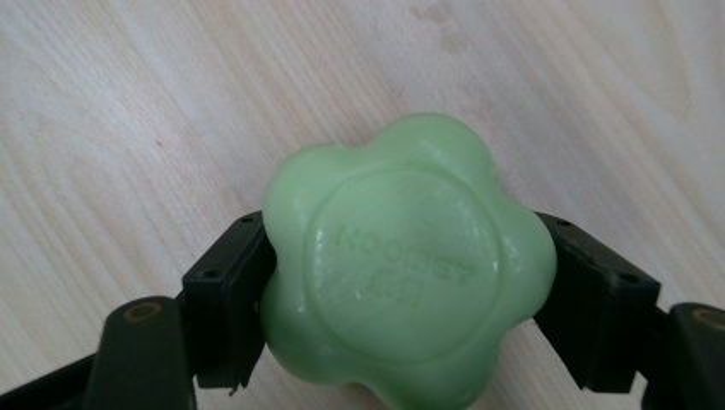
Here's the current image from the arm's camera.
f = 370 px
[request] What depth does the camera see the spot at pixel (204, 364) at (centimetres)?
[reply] About 6.9 centimetres
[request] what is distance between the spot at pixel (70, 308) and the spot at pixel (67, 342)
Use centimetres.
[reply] About 1.1 centimetres
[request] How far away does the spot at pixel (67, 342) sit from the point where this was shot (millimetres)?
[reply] About 114 millimetres
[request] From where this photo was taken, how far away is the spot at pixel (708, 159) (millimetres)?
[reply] About 121 millimetres
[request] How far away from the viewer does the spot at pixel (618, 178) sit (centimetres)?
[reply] About 12.0 centimetres
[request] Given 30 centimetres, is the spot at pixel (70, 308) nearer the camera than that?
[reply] Yep
